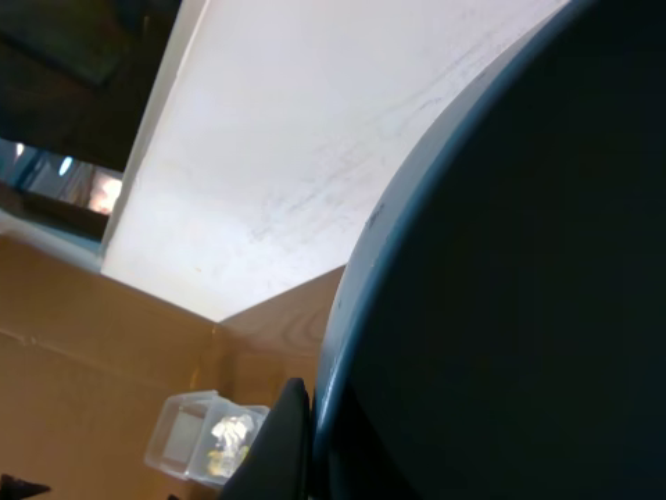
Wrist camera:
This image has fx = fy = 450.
the surface at [315, 168]-to-surface at [97, 88] depth gap:
742 mm.
point-to-point distance the surface at [315, 168]–the surface at [272, 192]:
94 mm.
depth to the surface at [408, 42]:
377 mm.
farthest of the surface at [65, 142] and the surface at [235, 178]:
The surface at [65, 142].
